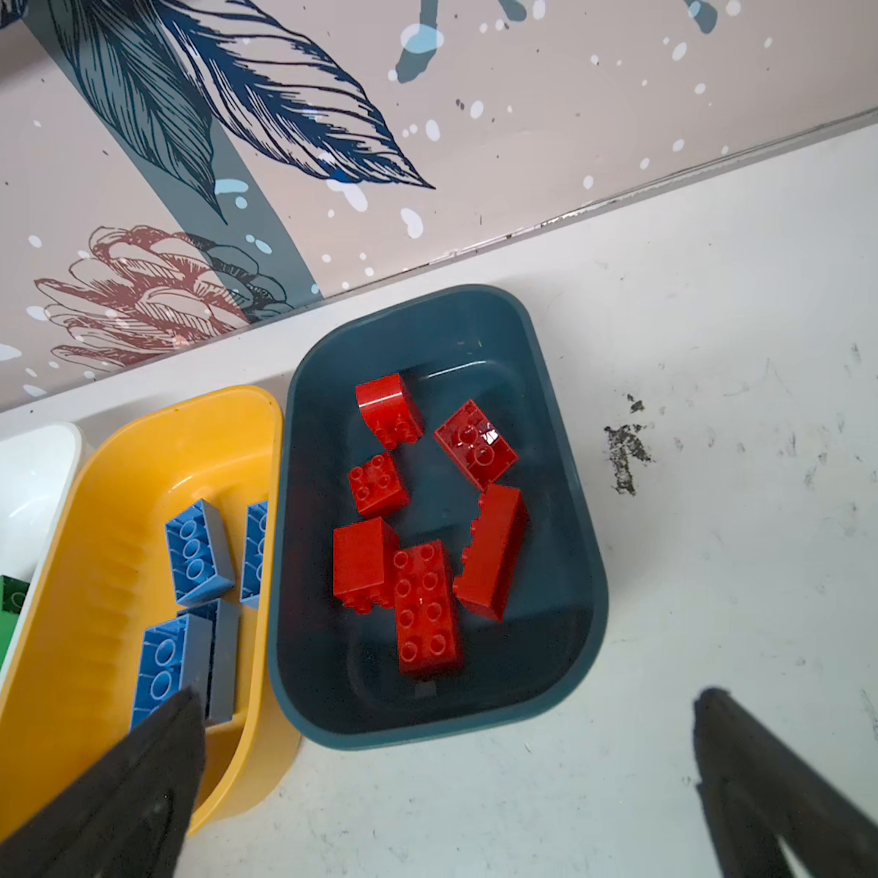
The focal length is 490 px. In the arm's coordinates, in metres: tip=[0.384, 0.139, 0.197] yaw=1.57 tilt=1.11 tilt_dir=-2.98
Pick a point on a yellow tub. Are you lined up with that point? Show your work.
Yellow tub: at (205, 449)
Where the gripper would land, going straight down: (564, 768)
Error right in the picture ≈ -0.241 m
Error up in the picture ≈ 0.201 m
Picture right, in the arm's axes = (cos(yaw), sin(yaw)) = (cos(1.57), sin(1.57)) = (0.001, 1.000)
Picture up, in the arm's axes = (-sin(yaw), cos(yaw)) = (-1.000, 0.001)
Move = error right · picture right + error up · picture up = -0.241 · (0.001, 1.000) + 0.201 · (-1.000, 0.001) = (-0.201, -0.241) m
Goal = tip + move = (0.384, 0.139) + (-0.201, -0.241) = (0.183, -0.102) m
Length of the move = √((-0.201)² + (-0.241)²) = 0.314 m
Lined up (within 0.02 m)? 0.314 ≥ 0.02, so no
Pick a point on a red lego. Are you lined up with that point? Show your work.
Red lego: at (468, 437)
Where the gripper would land, going straight down: (564, 768)
Error right in the picture ≈ -0.033 m
Error up in the picture ≈ 0.171 m
Picture right, in the arm's axes = (cos(yaw), sin(yaw)) = (cos(1.57), sin(1.57)) = (0.001, 1.000)
Picture up, in the arm's axes = (-sin(yaw), cos(yaw)) = (-1.000, 0.001)
Move = error right · picture right + error up · picture up = -0.033 · (0.001, 1.000) + 0.171 · (-1.000, 0.001) = (-0.171, -0.033) m
Goal = tip + move = (0.384, 0.139) + (-0.171, -0.033) = (0.213, 0.106) m
Length of the move = √((-0.171)² + (-0.033)²) = 0.174 m
Lined up (within 0.02 m)? 0.174 ≥ 0.02, so no
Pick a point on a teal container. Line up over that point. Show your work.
Teal container: at (459, 342)
Where the gripper would land, going straight down: (564, 768)
Error right in the picture ≈ -0.035 m
Error up in the picture ≈ 0.244 m
Picture right, in the arm's axes = (cos(yaw), sin(yaw)) = (cos(1.57), sin(1.57)) = (0.001, 1.000)
Picture up, in the arm's axes = (-sin(yaw), cos(yaw)) = (-1.000, 0.001)
Move = error right · picture right + error up · picture up = -0.035 · (0.001, 1.000) + 0.244 · (-1.000, 0.001) = (-0.244, -0.035) m
Goal = tip + move = (0.384, 0.139) + (-0.244, -0.035) = (0.140, 0.104) m
Length of the move = √((-0.244)² + (-0.035)²) = 0.246 m
Already lined up (within 0.02 m)? 0.246 ≥ 0.02, so no
